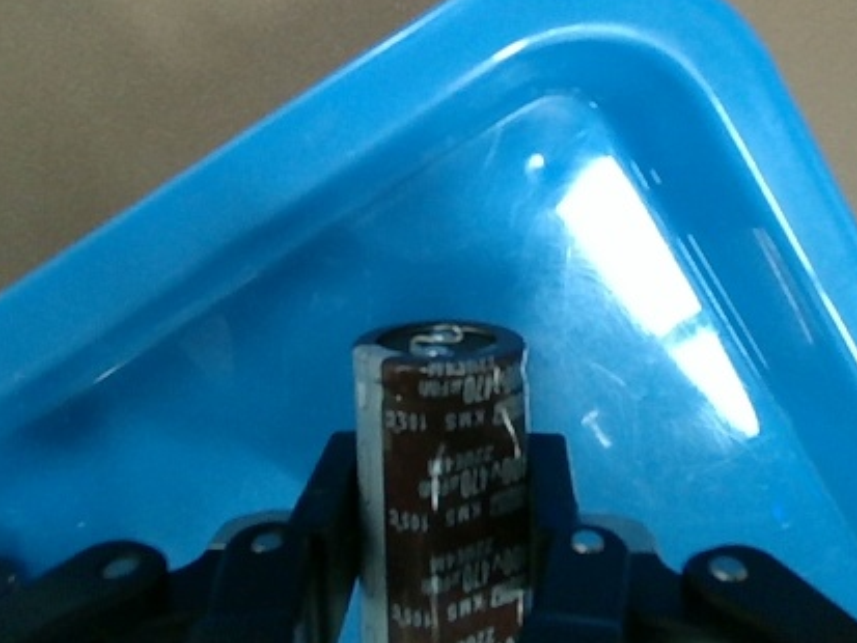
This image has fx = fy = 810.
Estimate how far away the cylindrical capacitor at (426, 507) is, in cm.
13.3
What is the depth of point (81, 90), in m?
0.147
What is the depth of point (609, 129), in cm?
15.7
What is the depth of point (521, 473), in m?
0.134
